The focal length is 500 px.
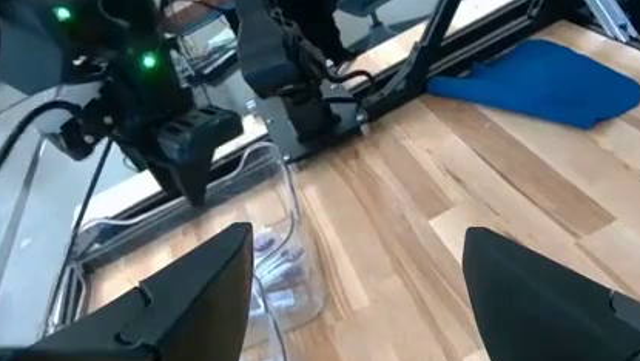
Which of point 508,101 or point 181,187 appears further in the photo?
point 508,101

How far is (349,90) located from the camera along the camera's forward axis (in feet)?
2.353

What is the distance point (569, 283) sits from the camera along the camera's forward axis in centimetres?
7.8

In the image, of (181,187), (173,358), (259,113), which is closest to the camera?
(173,358)

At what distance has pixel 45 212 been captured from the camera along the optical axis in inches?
121.20

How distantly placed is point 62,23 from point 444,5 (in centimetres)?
45.3

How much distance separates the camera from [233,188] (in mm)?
681

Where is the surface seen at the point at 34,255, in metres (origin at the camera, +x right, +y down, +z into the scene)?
(-1.571, 0.411, 2.749)

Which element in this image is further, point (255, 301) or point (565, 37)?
point (565, 37)

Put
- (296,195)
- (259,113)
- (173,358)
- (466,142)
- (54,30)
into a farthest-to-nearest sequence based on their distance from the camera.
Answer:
(259,113)
(296,195)
(466,142)
(54,30)
(173,358)

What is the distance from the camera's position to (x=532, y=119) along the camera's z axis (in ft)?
1.821

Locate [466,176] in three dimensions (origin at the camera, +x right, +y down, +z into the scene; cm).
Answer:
(15.6, -0.4, 53.3)

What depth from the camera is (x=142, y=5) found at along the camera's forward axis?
36.0 cm

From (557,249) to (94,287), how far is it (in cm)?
55.1

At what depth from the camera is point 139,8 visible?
0.358m

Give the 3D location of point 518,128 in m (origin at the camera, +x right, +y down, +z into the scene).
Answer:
(0.221, -0.058, 0.553)

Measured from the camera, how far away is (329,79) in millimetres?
675

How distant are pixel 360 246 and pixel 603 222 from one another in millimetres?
226

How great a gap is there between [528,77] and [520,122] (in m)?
0.080

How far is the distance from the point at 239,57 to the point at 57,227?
8.916ft

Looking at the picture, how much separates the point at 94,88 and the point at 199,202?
13.0 centimetres

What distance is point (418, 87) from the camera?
2.172ft

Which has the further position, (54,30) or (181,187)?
(181,187)
